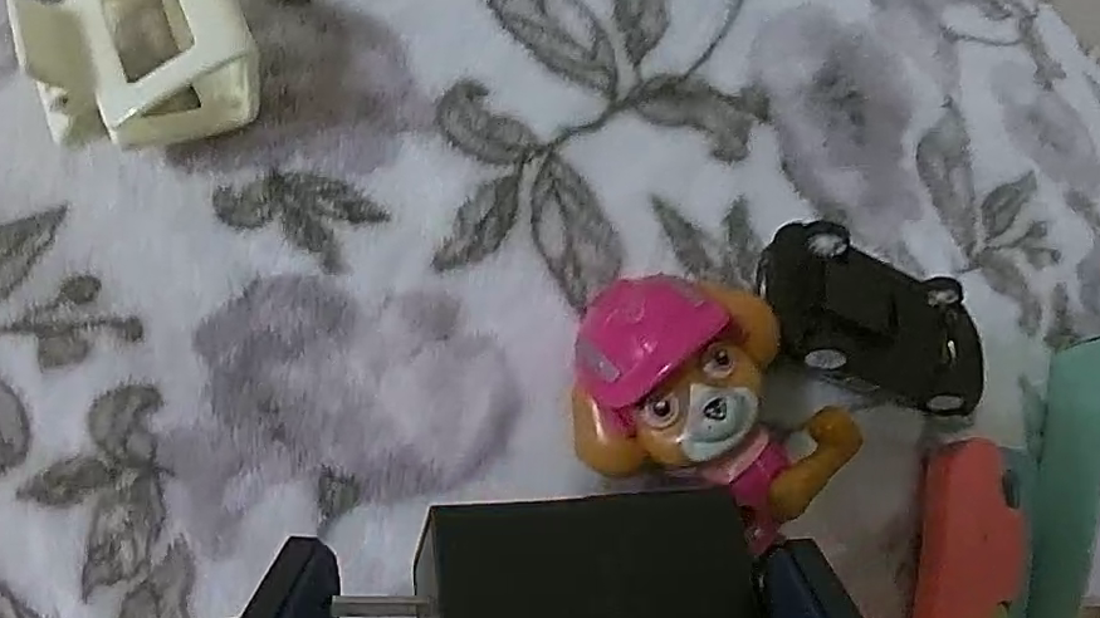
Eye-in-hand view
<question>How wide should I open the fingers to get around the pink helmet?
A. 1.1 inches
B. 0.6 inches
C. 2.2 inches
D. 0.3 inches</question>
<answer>A.</answer>
